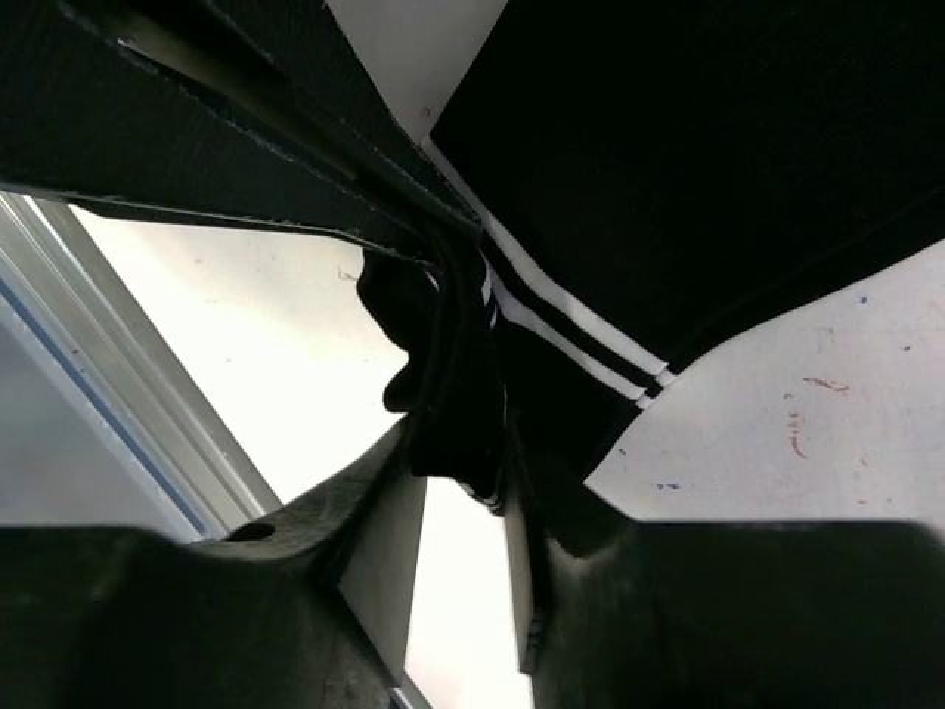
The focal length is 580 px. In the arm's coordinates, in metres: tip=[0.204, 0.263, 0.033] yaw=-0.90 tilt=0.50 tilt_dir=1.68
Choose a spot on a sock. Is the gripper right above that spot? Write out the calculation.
Sock: at (709, 148)
Spot straight below the gripper: (497, 378)
Offset right in the picture ≈ 0.043 m
Offset up in the picture ≈ 0.070 m
Picture right, in the arm's axes = (cos(yaw), sin(yaw)) = (cos(-0.90), sin(-0.90)) = (0.622, -0.783)
Picture up, in the arm's axes = (-sin(yaw), cos(yaw)) = (0.783, 0.622)
Move = offset right * picture right + offset up * picture up = 0.043 * (0.622, -0.783) + 0.070 * (0.783, 0.622) = (0.082, 0.010) m
New position = tip + move = (0.204, 0.263) + (0.082, 0.010) = (0.286, 0.273) m
Distance to move = sqrt(0.082^2 + 0.010^2) = 0.083 m
Lined up (within 0.02 m)? 0.083 >= 0.02, so no
